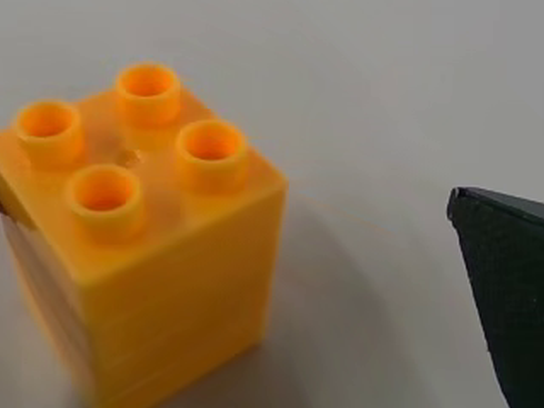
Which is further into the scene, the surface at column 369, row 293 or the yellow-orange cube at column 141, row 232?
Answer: surface at column 369, row 293
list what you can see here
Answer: A yellow-orange studded plastic block on a plain grey surface, and a black gripper finger at the right edge.
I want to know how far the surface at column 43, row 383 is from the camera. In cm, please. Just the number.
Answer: 11.4
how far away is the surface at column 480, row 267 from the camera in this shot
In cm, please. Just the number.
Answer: 9.9
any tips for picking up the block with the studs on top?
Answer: Grip it by two opposite flat sides, below the studs.
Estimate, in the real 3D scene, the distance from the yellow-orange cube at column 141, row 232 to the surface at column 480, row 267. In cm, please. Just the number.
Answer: 4.8
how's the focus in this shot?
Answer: It's fairly soft, with the lower part of the block looking blurry.
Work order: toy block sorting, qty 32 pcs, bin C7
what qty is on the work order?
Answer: 32 pcs
